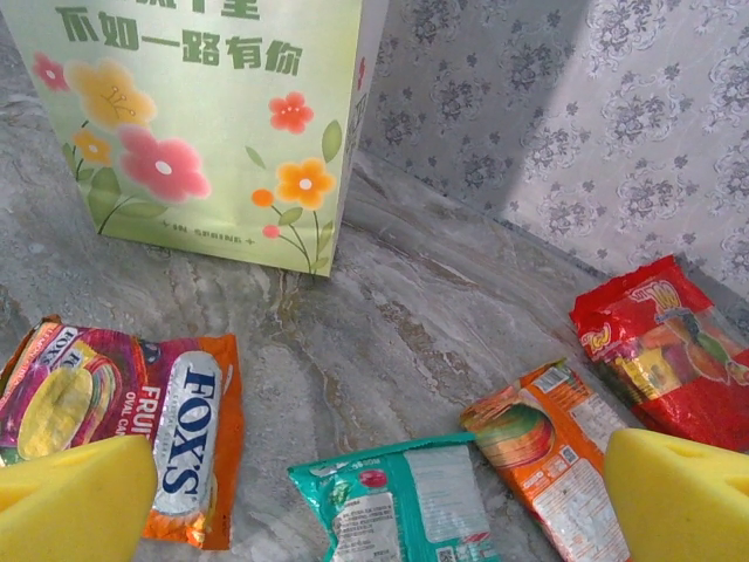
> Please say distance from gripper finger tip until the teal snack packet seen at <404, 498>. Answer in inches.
8.2
